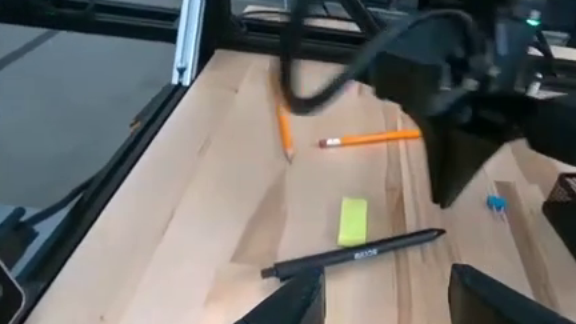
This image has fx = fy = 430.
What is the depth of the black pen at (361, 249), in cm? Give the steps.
Real size ~ 14.1 cm
Opposite edges: (261, 276), (442, 229)
Apparent size = sqrt((442 - 261)**2 + (276 - 229)**2) = 187 px
Distance from the camera = focal length * real size / apparent size = 430 * 14.1 / 187 = 32.4 cm
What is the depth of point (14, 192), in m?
1.421
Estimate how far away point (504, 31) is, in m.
0.233
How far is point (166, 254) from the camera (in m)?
0.290
